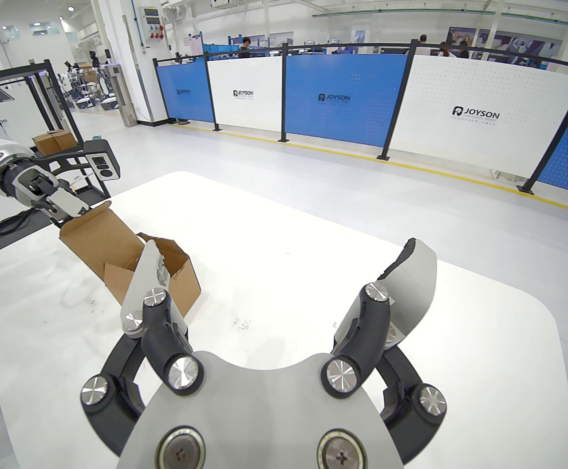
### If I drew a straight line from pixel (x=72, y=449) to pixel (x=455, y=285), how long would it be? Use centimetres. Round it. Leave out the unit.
57

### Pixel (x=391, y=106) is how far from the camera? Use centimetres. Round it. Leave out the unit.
206

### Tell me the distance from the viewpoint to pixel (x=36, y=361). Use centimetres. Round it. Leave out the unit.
29

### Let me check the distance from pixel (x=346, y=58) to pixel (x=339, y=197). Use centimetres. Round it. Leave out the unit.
158

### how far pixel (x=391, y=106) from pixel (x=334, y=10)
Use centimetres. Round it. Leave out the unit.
241

